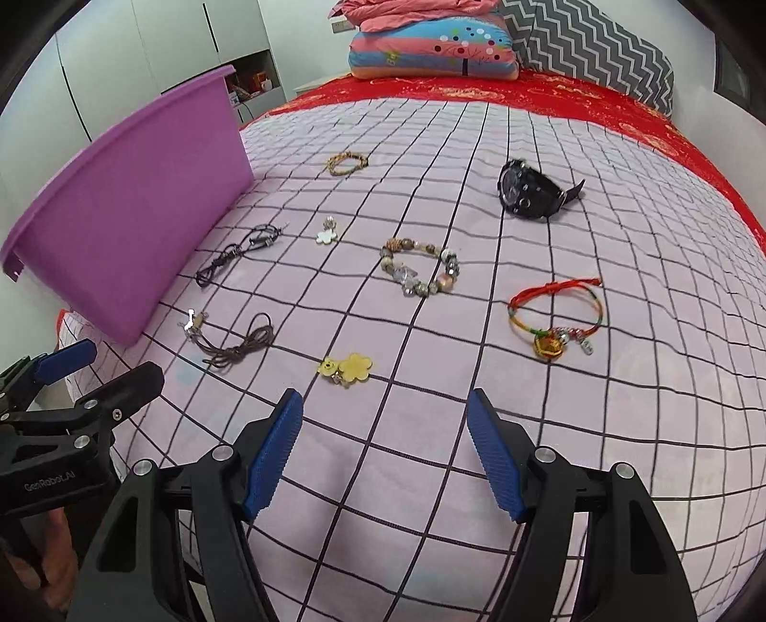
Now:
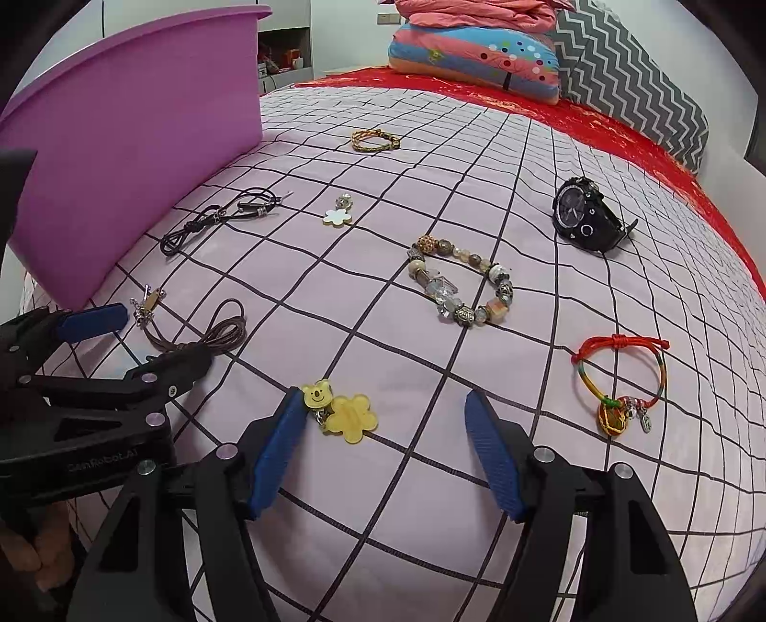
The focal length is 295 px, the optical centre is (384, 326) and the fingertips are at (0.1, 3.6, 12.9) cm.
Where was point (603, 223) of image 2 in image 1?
[537, 194]
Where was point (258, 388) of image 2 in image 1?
[291, 361]
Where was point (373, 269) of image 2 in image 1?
[356, 269]
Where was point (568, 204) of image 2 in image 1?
[508, 184]
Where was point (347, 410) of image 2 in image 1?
[350, 365]
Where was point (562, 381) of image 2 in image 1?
[501, 323]
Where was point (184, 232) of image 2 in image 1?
[212, 267]
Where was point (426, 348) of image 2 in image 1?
[396, 314]
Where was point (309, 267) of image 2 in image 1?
[312, 277]
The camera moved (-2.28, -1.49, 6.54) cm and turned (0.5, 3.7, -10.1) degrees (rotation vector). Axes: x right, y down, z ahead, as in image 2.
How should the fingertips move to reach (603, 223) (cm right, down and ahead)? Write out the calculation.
Match in image 1: (537, 194)
Lens distortion: too large to triangulate
Depth ≈ 16.9 cm
Right of the camera ≈ 16.8 cm
Down from the camera ≈ -7.9 cm
Offset = (right, down, depth) - fingertips = (16.8, -7.9, 16.9) - (0.1, 3.6, 12.9) = (16.7, -11.5, 4.0) cm
Would the fingertips close on that exact spot? no
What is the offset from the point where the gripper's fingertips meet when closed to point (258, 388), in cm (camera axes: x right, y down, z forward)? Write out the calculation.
Match in image 1: (291, 361)
Lens distortion: too large to triangulate
Depth ≈ 12.0 cm
Right of the camera ≈ -5.6 cm
Down from the camera ≈ 2.7 cm
Offset = (right, down, depth) - fingertips = (-5.6, 2.7, 12.0) - (0.1, 3.6, 12.9) = (-5.7, -0.9, -0.9) cm
Would the fingertips close on that exact spot? no
